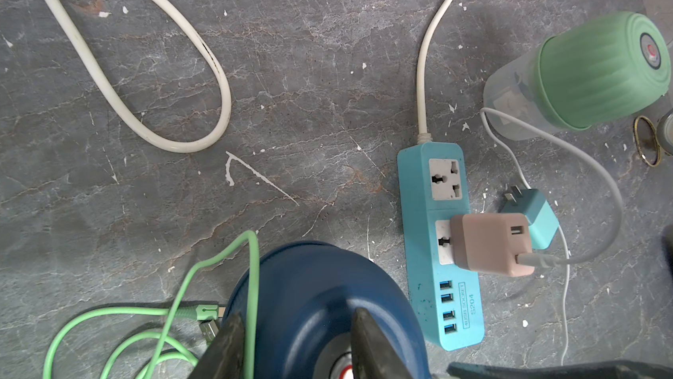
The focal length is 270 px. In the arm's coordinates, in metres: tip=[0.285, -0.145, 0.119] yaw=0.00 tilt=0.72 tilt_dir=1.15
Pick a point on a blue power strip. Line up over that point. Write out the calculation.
Blue power strip: pixel (446, 300)
Going straight down, the gripper lands at: (298, 328)
Error right in the picture ≈ 0.155 m
Error up in the picture ≈ -0.022 m (as if seen from straight overhead; perspective puts the point's pixel above the landing spot)
Picture right, in the arm's axes = (cos(yaw), sin(yaw)) = (cos(0.00), sin(0.00)) = (1.000, 0.000)
Picture up, in the arm's axes = (-sin(yaw), cos(yaw)) = (0.000, 1.000)
Move = error right · picture right + error up · picture up = 0.155 · (1.000, 0.000) + (-0.022) · (0.000, 1.000) = (0.155, -0.022) m
Goal = tip + move = (0.285, -0.145) + (0.155, -0.022) = (0.440, -0.167) m
Distance to move = √(0.155² + (-0.022)²) = 0.157 m
Already lined up (within 0.02 m)? 0.157 ≥ 0.02, so no
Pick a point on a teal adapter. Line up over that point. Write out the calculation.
Teal adapter: pixel (525, 202)
Going straight down, the gripper lands at: (298, 328)
Error right in the picture ≈ 0.279 m
Error up in the picture ≈ 0.055 m
Picture right, in the arm's axes = (cos(yaw), sin(yaw)) = (cos(0.00), sin(0.00)) = (1.000, 0.000)
Picture up, in the arm's axes = (-sin(yaw), cos(yaw)) = (0.000, 1.000)
Move = error right · picture right + error up · picture up = 0.279 · (1.000, 0.000) + 0.055 · (0.000, 1.000) = (0.279, 0.055) m
Goal = tip + move = (0.285, -0.145) + (0.279, 0.055) = (0.564, -0.090) m
Distance to move = √(0.279² + 0.055²) = 0.284 m
Already lined up (within 0.02 m)? 0.284 ≥ 0.02, so no
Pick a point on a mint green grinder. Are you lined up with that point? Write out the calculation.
Mint green grinder: pixel (594, 74)
Going straight down, the gripper lands at: (298, 328)
Error right in the picture ≈ 0.262 m
Error up in the picture ≈ 0.146 m
Picture right, in the arm's axes = (cos(yaw), sin(yaw)) = (cos(0.00), sin(0.00)) = (1.000, 0.000)
Picture up, in the arm's axes = (-sin(yaw), cos(yaw)) = (0.000, 1.000)
Move = error right · picture right + error up · picture up = 0.262 · (1.000, 0.000) + 0.146 · (0.000, 1.000) = (0.262, 0.146) m
Goal = tip + move = (0.285, -0.145) + (0.262, 0.146) = (0.547, 0.001) m
Distance to move = √(0.262² + 0.146²) = 0.300 m
Lined up (within 0.02 m)? 0.300 ≥ 0.02, so no
